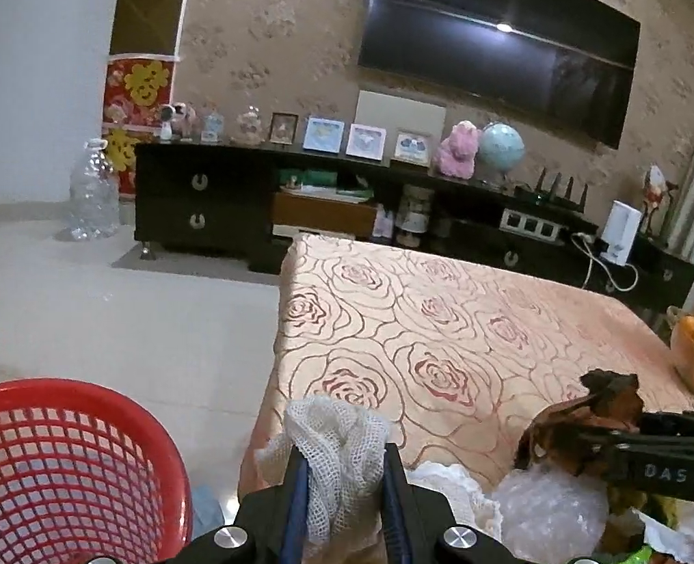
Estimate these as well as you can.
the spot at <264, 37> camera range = 156.8 centimetres
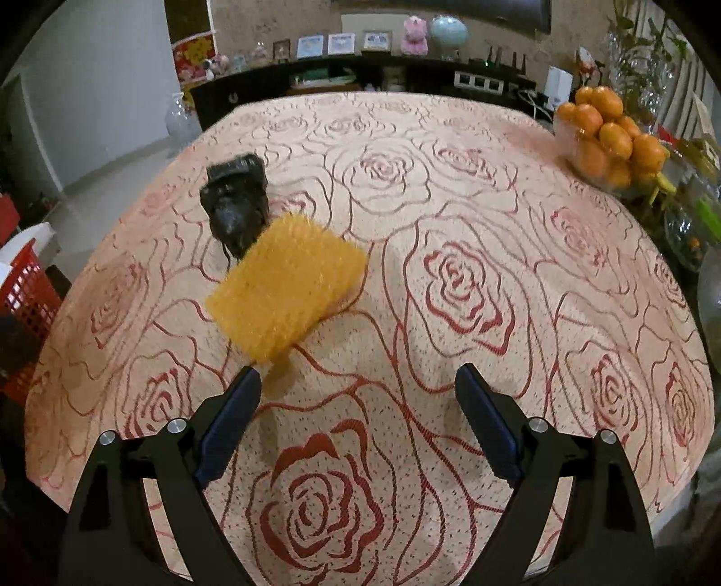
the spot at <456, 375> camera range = 11.4 centimetres
